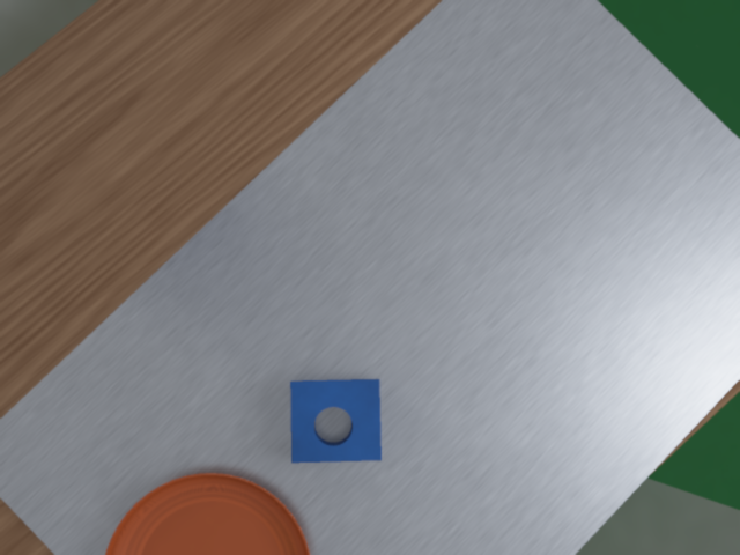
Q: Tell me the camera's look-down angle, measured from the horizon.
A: 83 degrees
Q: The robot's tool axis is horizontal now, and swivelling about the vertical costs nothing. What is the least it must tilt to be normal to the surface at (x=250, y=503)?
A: 71 degrees
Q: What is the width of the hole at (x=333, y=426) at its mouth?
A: 0.031 m
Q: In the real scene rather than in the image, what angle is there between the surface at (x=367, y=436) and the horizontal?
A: 0 degrees
